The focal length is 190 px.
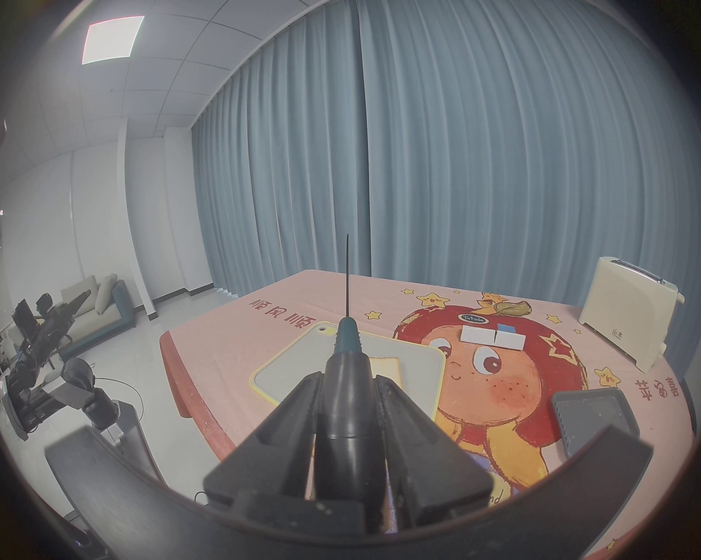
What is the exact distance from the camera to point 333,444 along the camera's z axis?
0.053 meters

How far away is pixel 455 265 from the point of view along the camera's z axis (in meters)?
0.918

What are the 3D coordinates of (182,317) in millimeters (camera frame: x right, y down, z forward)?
(-2248, 501, 1988)

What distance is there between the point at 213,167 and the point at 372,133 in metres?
2.206

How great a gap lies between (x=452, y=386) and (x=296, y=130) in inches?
64.61

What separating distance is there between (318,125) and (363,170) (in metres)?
0.489

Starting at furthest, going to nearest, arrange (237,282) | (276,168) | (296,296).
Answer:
(237,282), (276,168), (296,296)

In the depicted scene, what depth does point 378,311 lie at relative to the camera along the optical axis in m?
0.423

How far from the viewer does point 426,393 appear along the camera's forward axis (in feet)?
0.683

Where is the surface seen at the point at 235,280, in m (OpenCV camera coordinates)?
(-1.556, -0.002, 2.325)

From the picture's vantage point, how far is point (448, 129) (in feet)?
2.264

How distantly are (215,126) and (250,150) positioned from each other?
3.521 ft

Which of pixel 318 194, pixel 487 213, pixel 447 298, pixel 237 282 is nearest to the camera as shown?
pixel 447 298

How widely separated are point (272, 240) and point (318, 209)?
0.623 m

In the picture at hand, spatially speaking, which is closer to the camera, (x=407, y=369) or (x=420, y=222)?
(x=407, y=369)

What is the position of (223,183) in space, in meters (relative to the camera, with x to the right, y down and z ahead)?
(-1.482, -1.132, 1.820)

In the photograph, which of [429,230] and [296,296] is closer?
[296,296]

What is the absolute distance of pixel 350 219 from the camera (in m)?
1.130

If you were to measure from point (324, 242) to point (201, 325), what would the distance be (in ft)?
3.380

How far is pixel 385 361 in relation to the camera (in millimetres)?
263

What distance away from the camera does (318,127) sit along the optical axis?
103.5cm

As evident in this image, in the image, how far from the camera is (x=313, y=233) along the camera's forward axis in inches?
52.57
